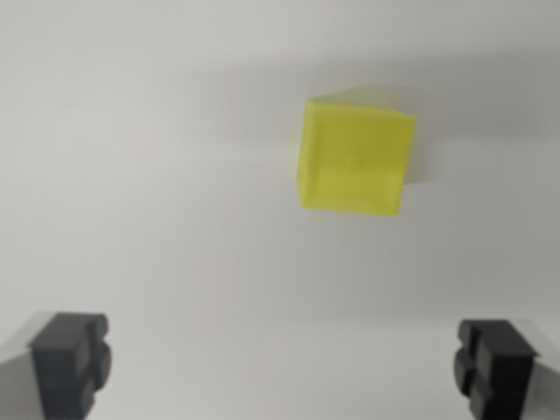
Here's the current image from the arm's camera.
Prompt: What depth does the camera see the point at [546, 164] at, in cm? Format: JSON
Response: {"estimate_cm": 29.2}

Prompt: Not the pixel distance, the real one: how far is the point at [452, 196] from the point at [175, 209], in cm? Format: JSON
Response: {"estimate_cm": 18.6}

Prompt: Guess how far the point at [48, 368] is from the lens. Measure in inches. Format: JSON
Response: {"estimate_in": 3.5}

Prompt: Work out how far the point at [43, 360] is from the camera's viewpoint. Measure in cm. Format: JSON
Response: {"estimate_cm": 8.8}

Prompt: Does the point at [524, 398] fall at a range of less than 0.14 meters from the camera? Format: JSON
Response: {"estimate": true}

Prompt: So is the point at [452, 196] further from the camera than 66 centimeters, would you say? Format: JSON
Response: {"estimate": false}

